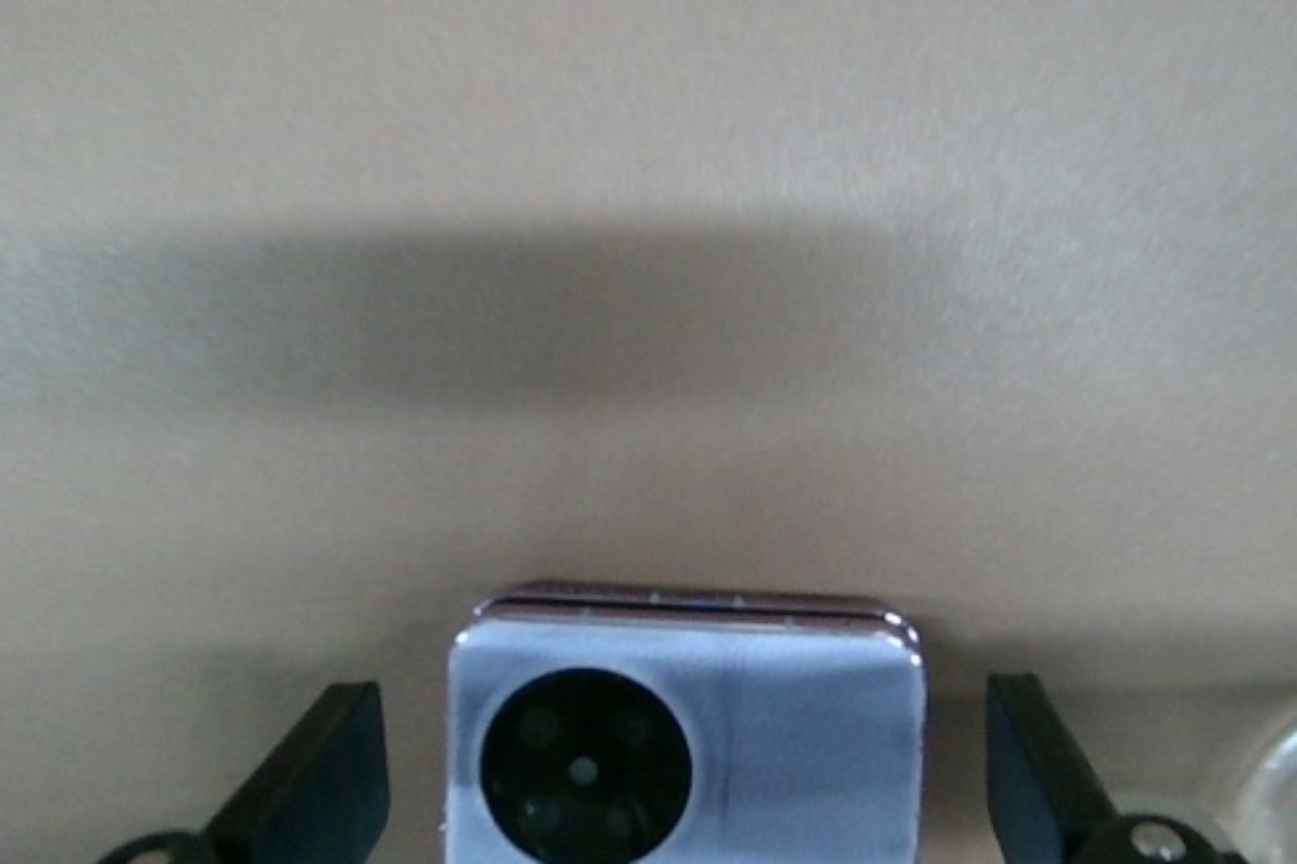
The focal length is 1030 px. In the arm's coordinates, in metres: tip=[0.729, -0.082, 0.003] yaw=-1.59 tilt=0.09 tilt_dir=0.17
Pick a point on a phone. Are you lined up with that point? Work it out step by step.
Phone: pixel (685, 767)
Where the gripper would land: (686, 696)
Error right in the image: about 0.000 m
Error up in the image: about -0.010 m
Image right, in the arm's axes = (cos(yaw), sin(yaw)) = (cos(-1.59), sin(-1.59)) = (-0.019, -1.000)
Image up, in the arm's axes = (-sin(yaw), cos(yaw)) = (1.000, -0.019)
Move = error right * image right + error up * image up = 0.000 * (-0.019, -1.000) + (-0.010) * (1.000, -0.019) = (-0.010, 0.000) m
New position = tip + move = (0.729, -0.082) + (-0.010, 0.000) = (0.719, -0.082) m
Length of the move = sqrt((-0.010)^2 + 0.000^2) = 0.010 m
Lined up (within 0.02 m)? 0.010 < 0.02, so yes
